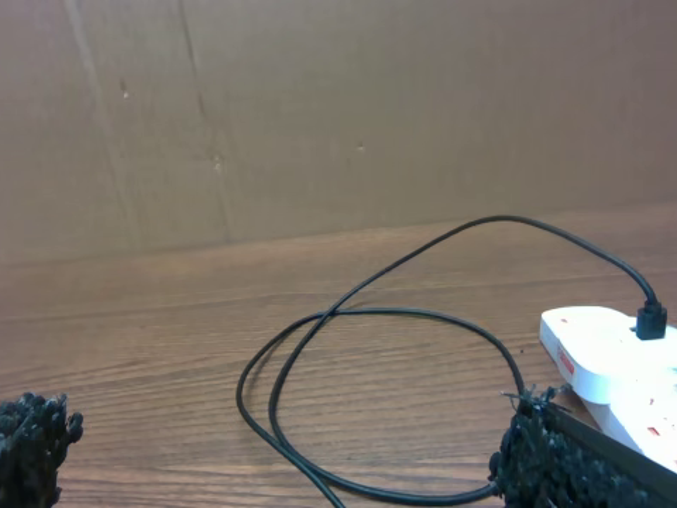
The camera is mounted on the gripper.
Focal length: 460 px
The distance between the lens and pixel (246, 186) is 614 mm.
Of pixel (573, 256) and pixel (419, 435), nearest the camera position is pixel (419, 435).
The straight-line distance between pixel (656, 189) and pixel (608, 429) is 436 mm.
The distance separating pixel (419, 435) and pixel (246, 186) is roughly 408 mm.
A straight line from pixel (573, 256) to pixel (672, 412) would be 250 mm long.
